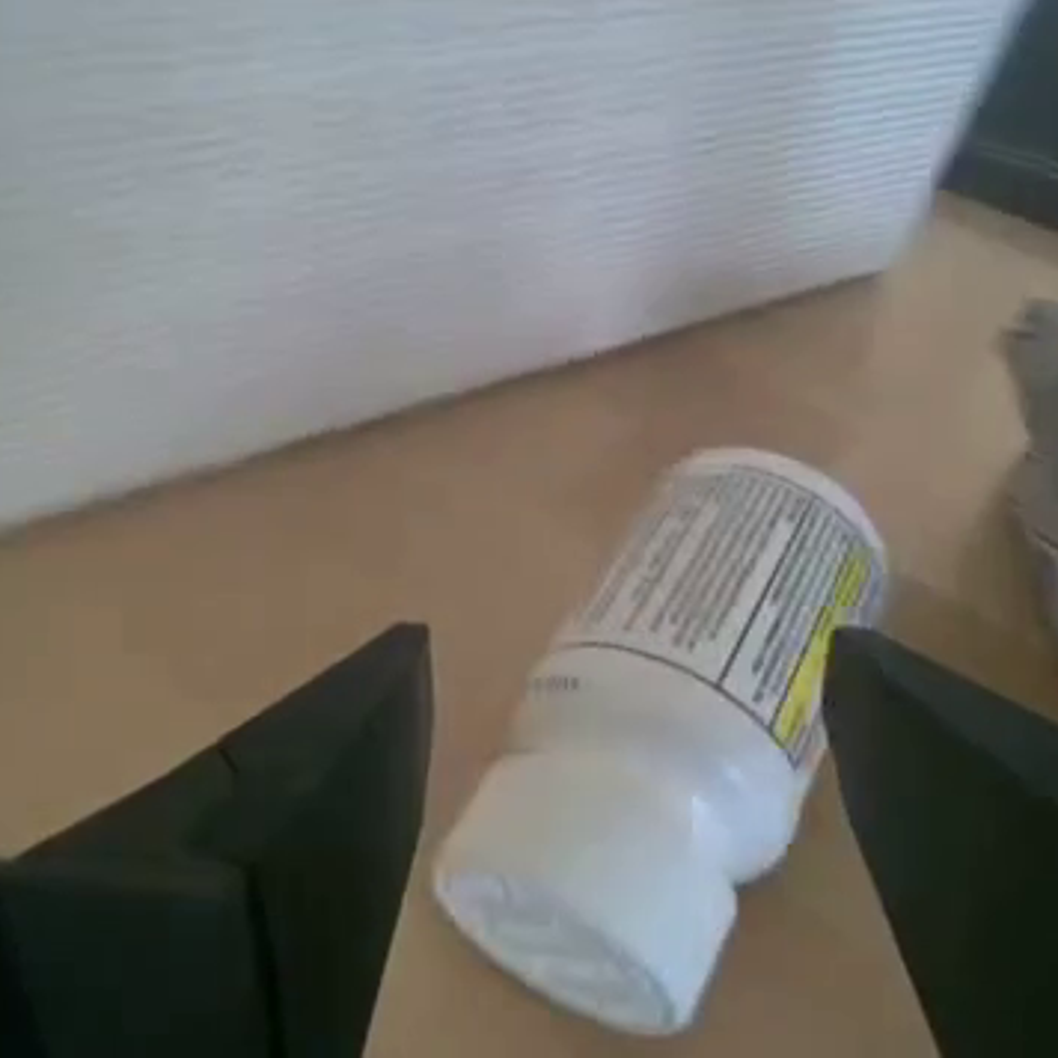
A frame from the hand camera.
How wide should I open the fingers to get around the white pill bottle at pixel 685,702? Report lengths in inches.
1.7

how long is the white pill bottle at pixel 685,702
Report lengths in inches.
3.9

